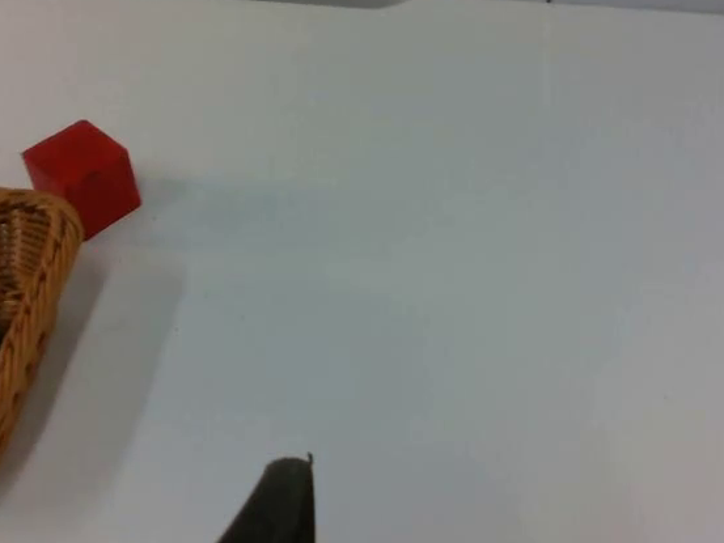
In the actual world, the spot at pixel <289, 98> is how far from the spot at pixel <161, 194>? 0.140 m.
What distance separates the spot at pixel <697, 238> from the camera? 0.533 m.
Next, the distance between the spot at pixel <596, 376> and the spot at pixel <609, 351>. 0.021 m.
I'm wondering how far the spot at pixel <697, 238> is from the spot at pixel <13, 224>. 0.428 m.
